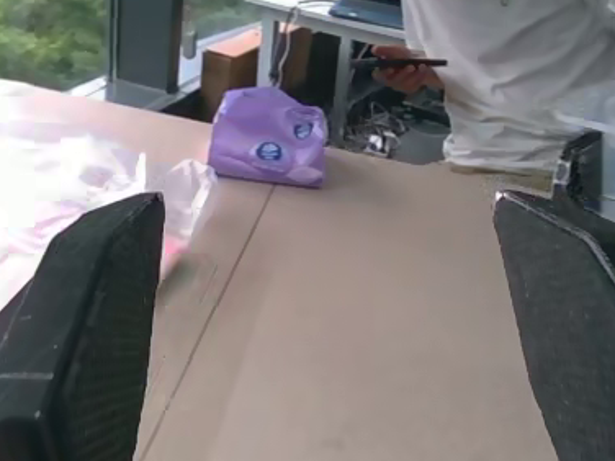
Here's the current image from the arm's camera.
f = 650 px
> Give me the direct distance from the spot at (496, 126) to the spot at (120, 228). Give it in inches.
About 41.6 inches.
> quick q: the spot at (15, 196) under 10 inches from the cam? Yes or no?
No.
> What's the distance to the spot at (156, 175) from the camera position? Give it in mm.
About 569 millimetres.
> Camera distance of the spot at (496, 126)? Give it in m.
About 1.071 metres.
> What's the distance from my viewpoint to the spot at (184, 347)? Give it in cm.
About 46.5 centimetres.
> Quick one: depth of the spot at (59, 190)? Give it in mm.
About 577 millimetres.
